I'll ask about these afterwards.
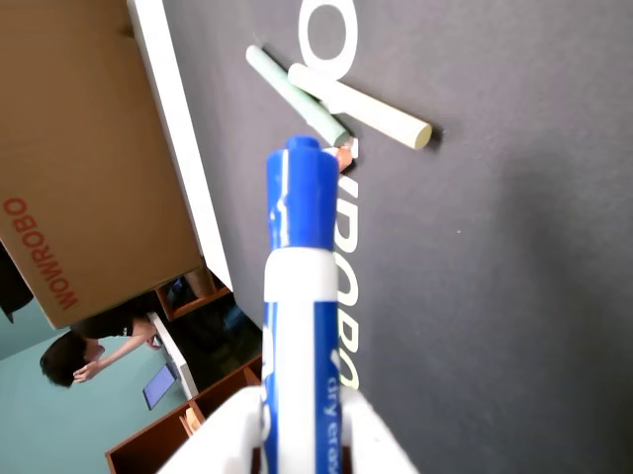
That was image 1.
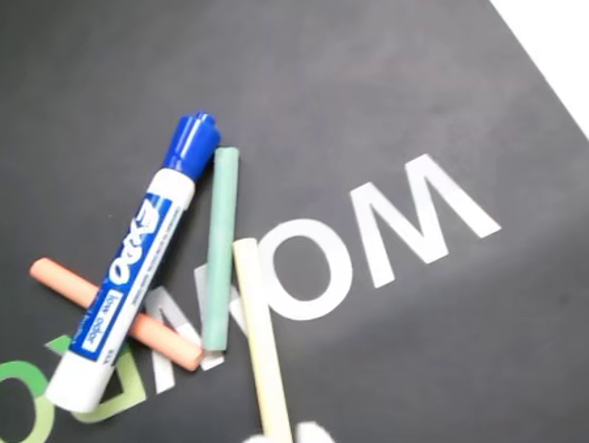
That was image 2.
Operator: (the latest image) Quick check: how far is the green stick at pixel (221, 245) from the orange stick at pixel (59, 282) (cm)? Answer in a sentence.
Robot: The actual distance between the green stick at pixel (221, 245) and the orange stick at pixel (59, 282) is close to 7.0 cm.
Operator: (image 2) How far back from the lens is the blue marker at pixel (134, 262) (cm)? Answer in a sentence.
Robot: The z-distance from the camera to the blue marker at pixel (134, 262) is 16.3 cm.
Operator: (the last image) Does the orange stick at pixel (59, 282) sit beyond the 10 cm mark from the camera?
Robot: Yep
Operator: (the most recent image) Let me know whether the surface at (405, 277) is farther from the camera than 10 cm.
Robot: Yep
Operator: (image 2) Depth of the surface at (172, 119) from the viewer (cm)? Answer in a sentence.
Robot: The range from the camera to the surface at (172, 119) is 19.8 cm.
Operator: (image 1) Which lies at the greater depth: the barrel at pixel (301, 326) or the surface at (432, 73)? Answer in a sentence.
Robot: As for the barrel at pixel (301, 326) and the surface at (432, 73), the farther away is the surface at (432, 73).
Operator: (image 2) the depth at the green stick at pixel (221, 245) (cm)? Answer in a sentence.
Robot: The range from the camera to the green stick at pixel (221, 245) is 17.5 cm.
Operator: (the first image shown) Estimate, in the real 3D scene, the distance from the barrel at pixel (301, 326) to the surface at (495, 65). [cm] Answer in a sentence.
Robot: The 3D distance between the barrel at pixel (301, 326) and the surface at (495, 65) comes to 9.7 cm.
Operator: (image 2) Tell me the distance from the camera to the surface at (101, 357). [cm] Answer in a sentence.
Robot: Measured from the camera, the surface at (101, 357) is 15.5 cm away.
